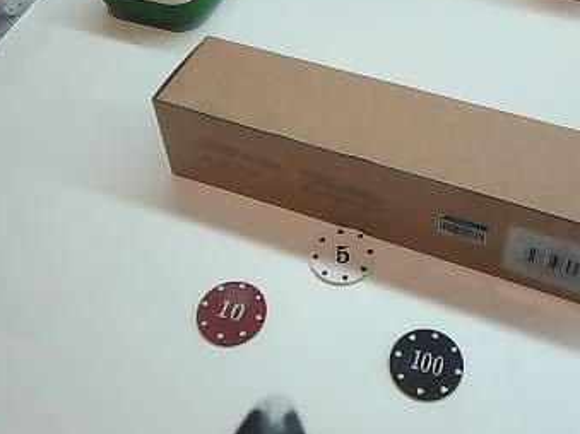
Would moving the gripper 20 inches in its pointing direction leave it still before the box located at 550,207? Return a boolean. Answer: False
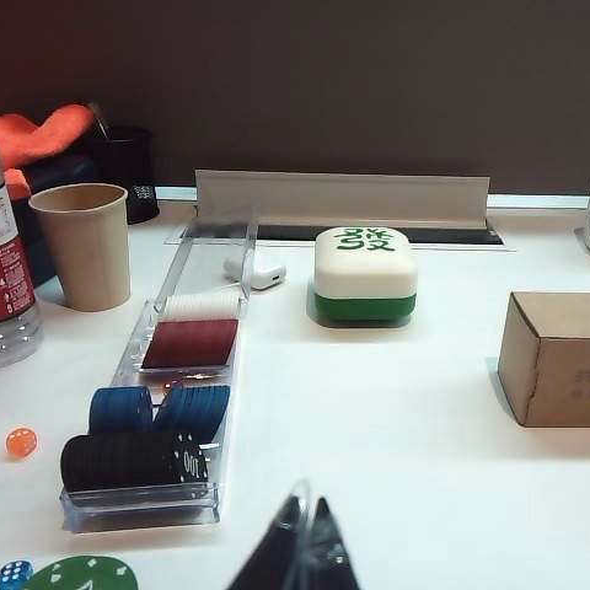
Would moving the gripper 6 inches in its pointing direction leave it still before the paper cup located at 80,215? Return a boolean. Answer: True
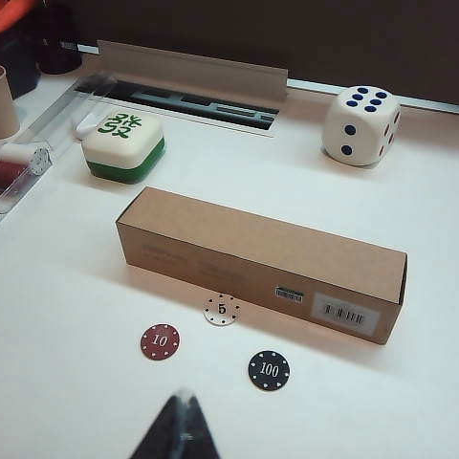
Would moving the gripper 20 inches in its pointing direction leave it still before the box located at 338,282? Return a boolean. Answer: False
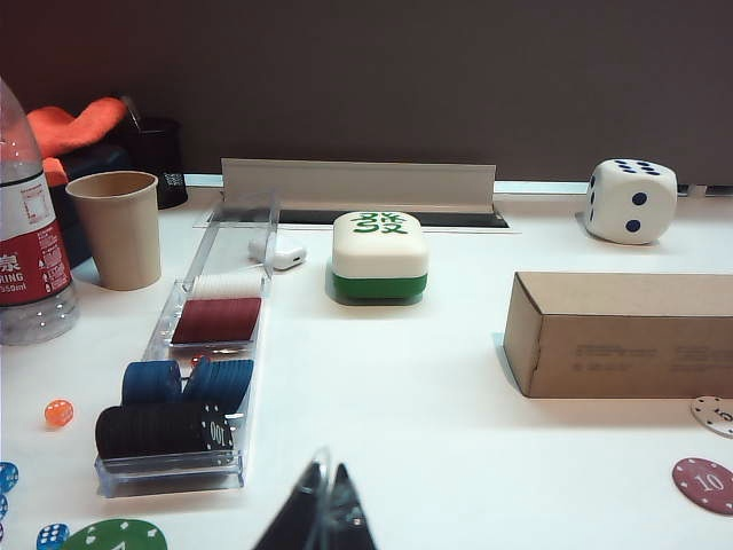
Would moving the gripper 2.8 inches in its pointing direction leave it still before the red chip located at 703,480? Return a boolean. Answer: True
